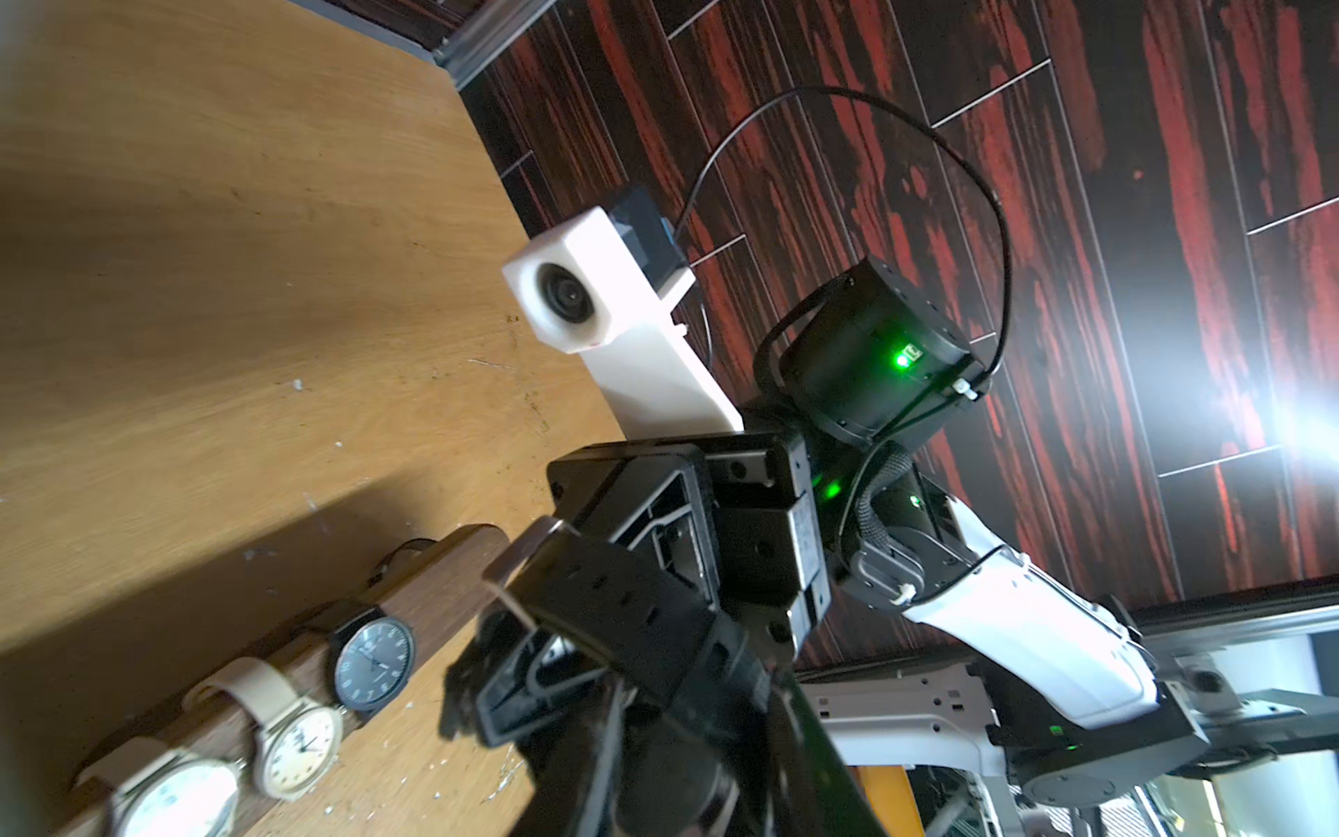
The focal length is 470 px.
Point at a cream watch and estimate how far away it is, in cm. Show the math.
Location: (300, 727)
Endpoints: (222, 668), (322, 775)
Apparent size = √((322 - 222)² + (775 - 668)²) = 146 px
True size ≈ 6.1 cm
Depth = focal length · true size / apparent size = 470 · 6.1 / 146 = 19.6 cm
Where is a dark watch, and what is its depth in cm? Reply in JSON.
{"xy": [369, 637], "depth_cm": 23.9}
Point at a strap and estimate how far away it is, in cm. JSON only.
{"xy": [248, 678], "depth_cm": 19.9}
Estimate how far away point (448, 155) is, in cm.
54.7
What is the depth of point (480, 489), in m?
0.437
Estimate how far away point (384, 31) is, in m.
0.519
